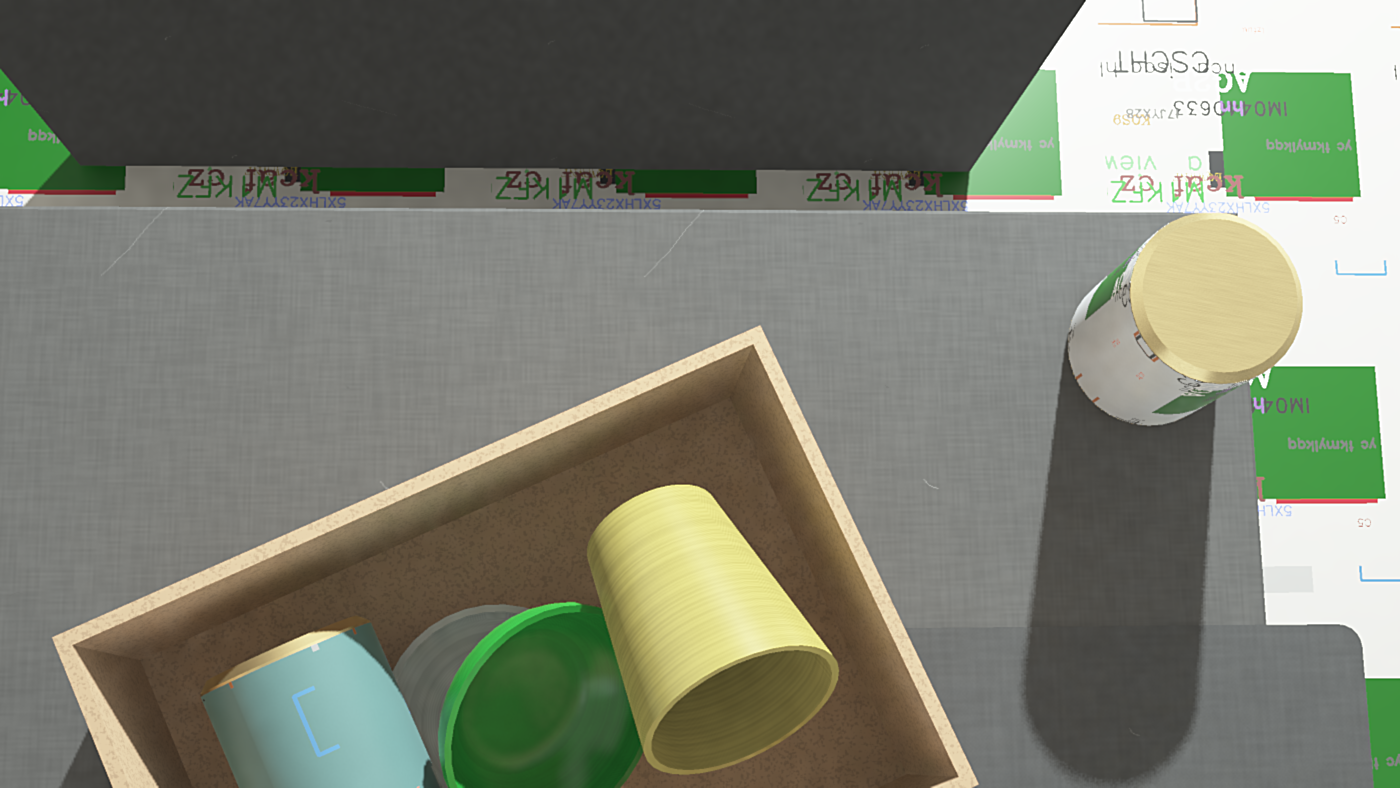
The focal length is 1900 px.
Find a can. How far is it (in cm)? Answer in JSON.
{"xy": [1186, 319], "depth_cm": 78.9}
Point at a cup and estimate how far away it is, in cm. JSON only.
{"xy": [700, 627], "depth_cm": 71.3}
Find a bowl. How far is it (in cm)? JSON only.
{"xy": [540, 706], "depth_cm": 80.6}
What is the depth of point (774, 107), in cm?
141.6
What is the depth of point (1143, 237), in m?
0.910
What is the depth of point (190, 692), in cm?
83.7
